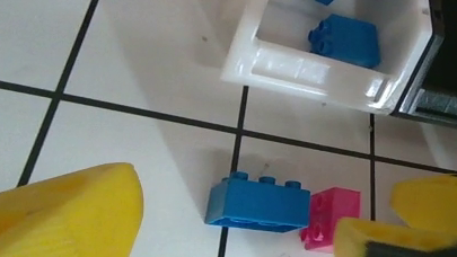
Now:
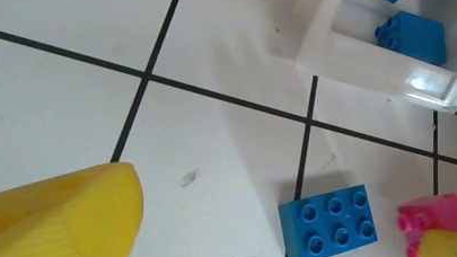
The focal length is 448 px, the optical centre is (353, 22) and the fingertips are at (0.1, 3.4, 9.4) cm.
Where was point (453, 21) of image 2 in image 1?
[386, 23]
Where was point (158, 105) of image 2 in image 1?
[71, 126]
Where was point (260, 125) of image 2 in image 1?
[185, 139]
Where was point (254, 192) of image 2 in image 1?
[179, 208]
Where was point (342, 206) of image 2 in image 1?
[273, 213]
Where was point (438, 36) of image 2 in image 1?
[370, 38]
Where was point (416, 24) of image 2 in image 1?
[348, 27]
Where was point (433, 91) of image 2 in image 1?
[366, 94]
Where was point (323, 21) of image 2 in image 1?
[247, 30]
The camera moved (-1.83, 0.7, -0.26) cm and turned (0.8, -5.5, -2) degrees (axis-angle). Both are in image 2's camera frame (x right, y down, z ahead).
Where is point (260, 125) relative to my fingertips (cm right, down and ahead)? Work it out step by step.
Same point in image 1: (185, 139)
Lens distortion: small
With the camera's turn undone = (185, 139) rotated by (-0.8, 5.5, 2) degrees = (228, 137)
Parallax in x = 228 − 260 = -32 px
Pixels from centre = 228 − 353 = -125 px
Depth = (focal length × move right − pixels from centre × move ahead) / parallax = (448 × (-1.83) − (-125) × (-0.26)) / (-32) = (-819.84 − 32.5) / (-32) = -852.34 / (-32) = 26.6 cm
Right of the camera = (x − centre x) × depth / focal length = (260 − 353) × 26.6 / 448 = -5.5 cm
Down from the camera = (y − centre y) × depth / focal length = (125 − 22) × 26.6 / 448 = 6.1 cm
Offset = (right, down, depth) − fingertips = (-5.5, 6.1, 26.6) − (0.1, 3.4, 9.4) = (-5.6, 2.7, 17.2) cm
Is that point where the fingertips would close? no
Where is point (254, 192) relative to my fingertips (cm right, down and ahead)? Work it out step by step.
Same point in image 1: (179, 208)
Lens distortion: small
With the camera's turn undone = (179, 208) rotated by (-0.8, 5.5, 2) degrees = (220, 204)
Parallax in x = 220 − 254 = -34 px
Pixels from centre = 220 − 353 = -133 px
Depth = (focal length × move right − pixels from centre × move ahead) / parallax = (448 × (-1.83) − (-133) × (-0.26)) / (-34) = (-819.84 − 34.58) / (-34) = -854.42 / (-34) = 25.1 cm
Right of the camera = (x − centre x) × depth / focal length = (254 − 353) × 25.1 / 448 = -5.5 cm
Down from the camera = (y − centre y) × depth / focal length = (192 − 22) × 25.1 / 448 = 9.5 cm
Offset = (right, down, depth) − fingertips = (-5.5, 9.5, 25.1) − (0.1, 3.4, 9.4) = (-5.6, 6.1, 15.7) cm
Is that point where the fingertips would close? no
